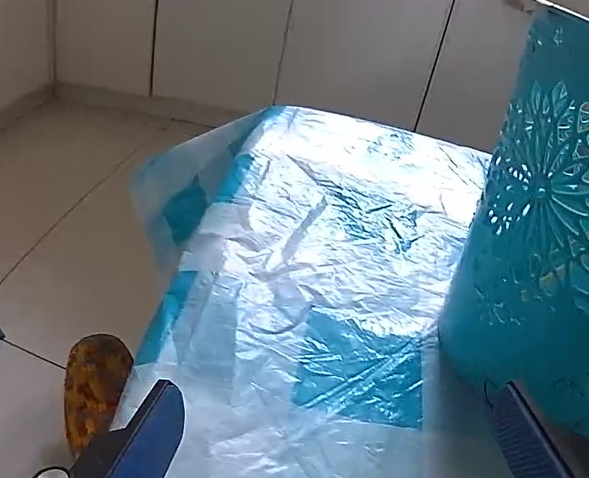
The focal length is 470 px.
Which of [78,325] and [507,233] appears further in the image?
[78,325]

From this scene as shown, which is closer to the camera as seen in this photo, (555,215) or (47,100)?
(555,215)

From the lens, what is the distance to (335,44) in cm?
107.2

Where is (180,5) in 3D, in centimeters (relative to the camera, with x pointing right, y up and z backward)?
(-30.8, 60.8, -108.2)

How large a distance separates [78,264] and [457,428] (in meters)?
0.799

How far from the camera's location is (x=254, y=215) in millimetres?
264

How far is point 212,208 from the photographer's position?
0.868 feet

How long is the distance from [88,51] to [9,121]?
0.313m

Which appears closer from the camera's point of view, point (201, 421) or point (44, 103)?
point (201, 421)

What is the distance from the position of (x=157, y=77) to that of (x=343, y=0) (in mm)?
556

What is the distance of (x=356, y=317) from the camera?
220mm

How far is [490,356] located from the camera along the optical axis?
0.596ft

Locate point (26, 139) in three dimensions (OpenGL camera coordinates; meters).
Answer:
(-0.759, 0.285, -1.133)

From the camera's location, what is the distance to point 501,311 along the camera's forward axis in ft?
0.562

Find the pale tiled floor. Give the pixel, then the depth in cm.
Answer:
[52,194], 96.5 cm

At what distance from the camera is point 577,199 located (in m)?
0.129

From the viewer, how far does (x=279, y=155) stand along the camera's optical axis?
321 millimetres

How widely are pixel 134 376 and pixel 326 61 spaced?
106.4 centimetres
